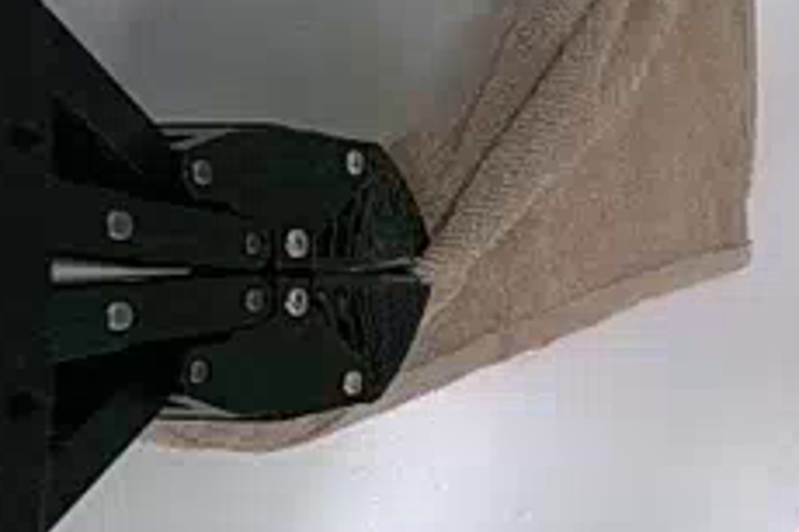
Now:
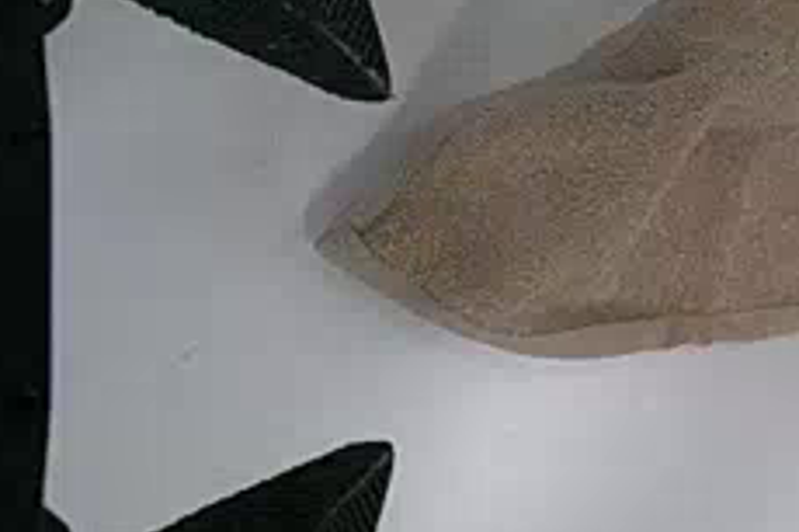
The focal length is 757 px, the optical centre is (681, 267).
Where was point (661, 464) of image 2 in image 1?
[538, 483]
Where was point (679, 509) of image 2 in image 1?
[574, 527]
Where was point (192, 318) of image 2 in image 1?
out of view
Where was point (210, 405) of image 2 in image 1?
out of view
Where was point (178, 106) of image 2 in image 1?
out of view
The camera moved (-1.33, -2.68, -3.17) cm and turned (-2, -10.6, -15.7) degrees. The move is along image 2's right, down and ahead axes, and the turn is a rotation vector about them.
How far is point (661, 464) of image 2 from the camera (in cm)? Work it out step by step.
Same point in image 1: (538, 483)
Lens distortion: small
Corrected for the turn = (538, 483) rotated by (2, 10.6, 15.7) degrees = (631, 424)
Shift in y = 424 - 464 = -40 px
Pixels from centre = 424 - 267 = 157 px
Depth = (focal length · move down - pixels from centre · move ahead) / shift = (757 · (-2.68) - 157 · (-3.17)) / (-40) = (-2028.76 - (-497.69)) / (-40) = -1531.07 / (-40) = 38.3 cm
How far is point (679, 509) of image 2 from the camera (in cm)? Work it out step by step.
Same point in image 1: (574, 527)
Lens distortion: small
Corrected for the turn = (574, 527) rotated by (2, 10.6, 15.7) degrees = (653, 475)
Shift in y = 475 - 509 = -34 px
Pixels from centre = 475 - 267 = 208 px
Depth = (focal length · move down - pixels from centre · move ahead) / shift = (757 · (-2.68) - 208 · (-3.17)) / (-34) = (-2028.76 - (-659.36)) / (-34) = -1369.4 / (-34) = 40.3 cm
